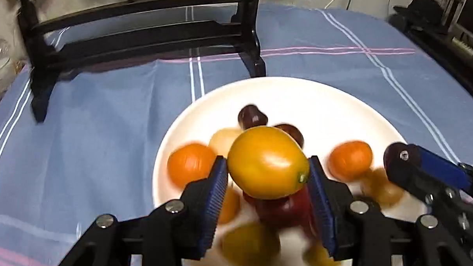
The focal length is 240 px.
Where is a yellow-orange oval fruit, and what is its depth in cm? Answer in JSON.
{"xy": [266, 163], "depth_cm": 10.7}
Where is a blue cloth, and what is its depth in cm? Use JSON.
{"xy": [99, 165], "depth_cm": 19.6}
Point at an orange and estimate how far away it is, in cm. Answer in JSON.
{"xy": [190, 163], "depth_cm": 17.5}
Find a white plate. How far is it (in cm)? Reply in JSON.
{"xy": [329, 117], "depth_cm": 28.1}
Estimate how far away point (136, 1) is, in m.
0.271
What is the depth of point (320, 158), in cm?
24.6
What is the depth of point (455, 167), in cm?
13.0
